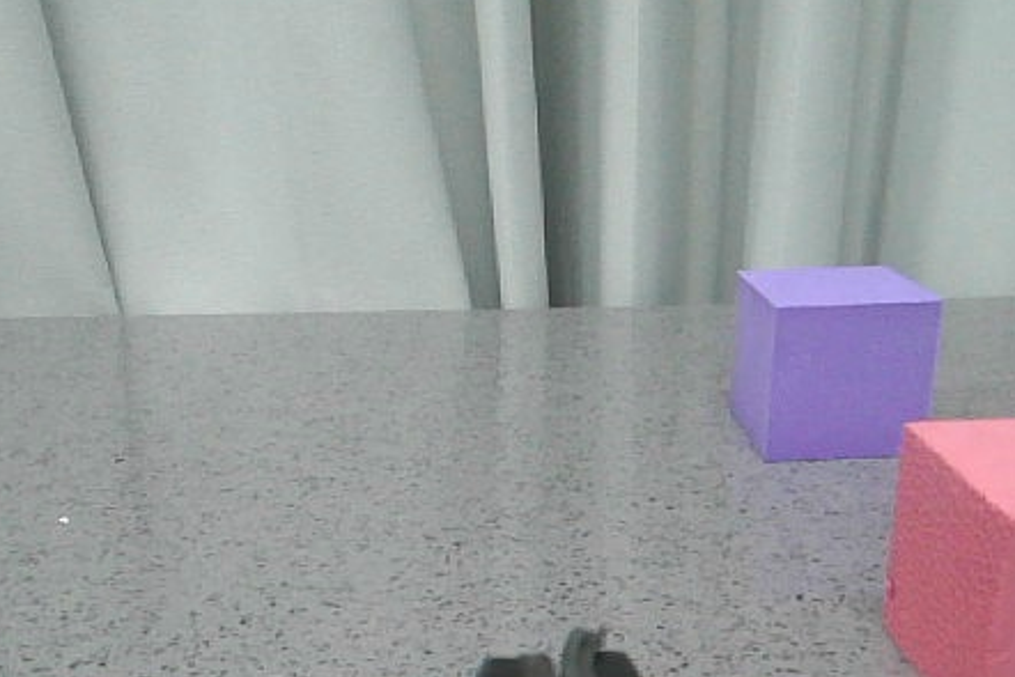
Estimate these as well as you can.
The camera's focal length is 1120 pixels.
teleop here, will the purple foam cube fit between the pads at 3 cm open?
No.
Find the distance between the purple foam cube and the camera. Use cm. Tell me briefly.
Close to 40.6 cm.
